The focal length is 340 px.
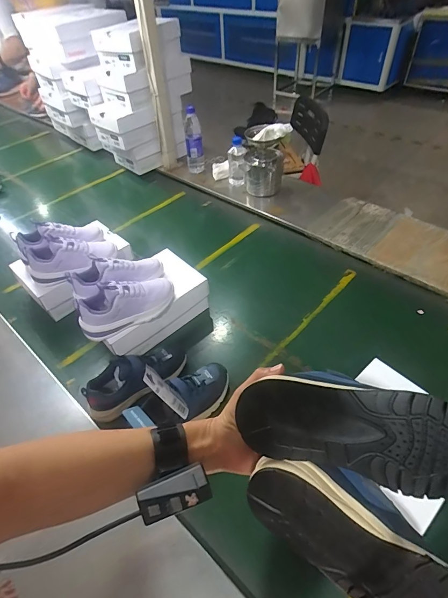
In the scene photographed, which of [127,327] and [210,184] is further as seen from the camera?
[210,184]

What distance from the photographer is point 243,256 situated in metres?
1.007

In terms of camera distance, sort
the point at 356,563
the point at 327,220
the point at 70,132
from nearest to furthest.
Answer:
the point at 356,563
the point at 327,220
the point at 70,132

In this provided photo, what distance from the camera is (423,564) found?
291 mm

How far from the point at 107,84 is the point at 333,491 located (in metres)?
1.386

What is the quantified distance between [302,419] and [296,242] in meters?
0.776

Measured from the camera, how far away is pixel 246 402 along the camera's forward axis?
12.70 inches

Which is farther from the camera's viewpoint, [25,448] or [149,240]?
[149,240]

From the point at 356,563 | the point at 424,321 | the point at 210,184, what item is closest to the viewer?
the point at 356,563

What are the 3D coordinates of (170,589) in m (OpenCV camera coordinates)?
(-0.107, 0.583, 0.680)

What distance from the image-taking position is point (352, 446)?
0.985 feet

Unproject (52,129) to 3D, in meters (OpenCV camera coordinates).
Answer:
(-0.896, -0.888, 1.770)

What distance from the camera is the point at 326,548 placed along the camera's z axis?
12.33 inches

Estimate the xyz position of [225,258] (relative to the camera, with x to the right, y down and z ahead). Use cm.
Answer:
(0.6, -11.9, 100.3)

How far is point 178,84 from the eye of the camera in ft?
3.956

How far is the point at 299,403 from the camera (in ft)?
1.018

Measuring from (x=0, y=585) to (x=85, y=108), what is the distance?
4.599 feet

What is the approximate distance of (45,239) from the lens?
2.587 feet

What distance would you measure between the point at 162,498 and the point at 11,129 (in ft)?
7.696

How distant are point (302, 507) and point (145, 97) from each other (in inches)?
51.07

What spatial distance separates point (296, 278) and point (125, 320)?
1.563 ft

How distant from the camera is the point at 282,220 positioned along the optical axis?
1.117 metres

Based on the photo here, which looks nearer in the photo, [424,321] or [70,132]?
[424,321]
